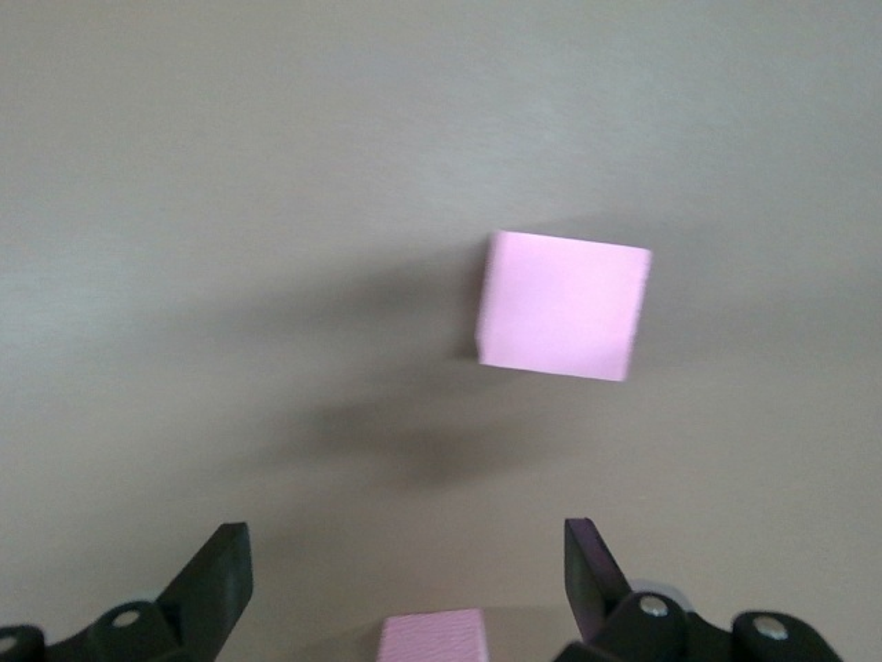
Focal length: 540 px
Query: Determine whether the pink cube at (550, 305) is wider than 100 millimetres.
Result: No.
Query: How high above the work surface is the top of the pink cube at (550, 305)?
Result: 54 millimetres.
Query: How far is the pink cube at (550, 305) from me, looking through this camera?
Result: 239 millimetres.
